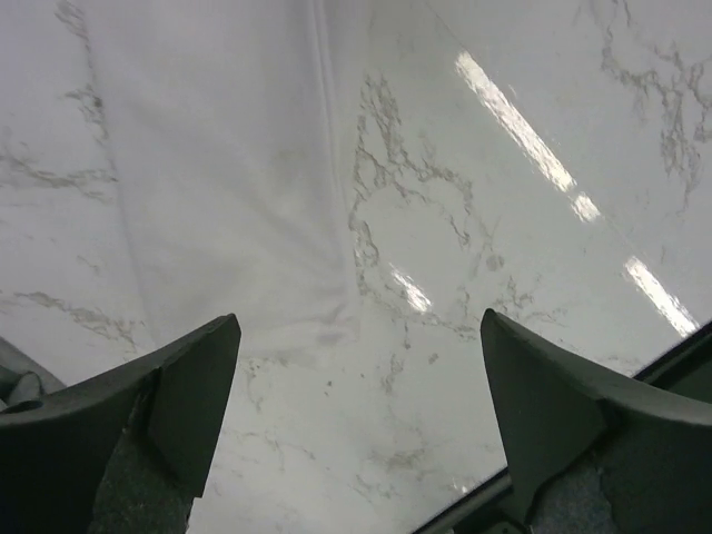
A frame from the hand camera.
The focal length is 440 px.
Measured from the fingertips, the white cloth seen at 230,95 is 20 cm away.
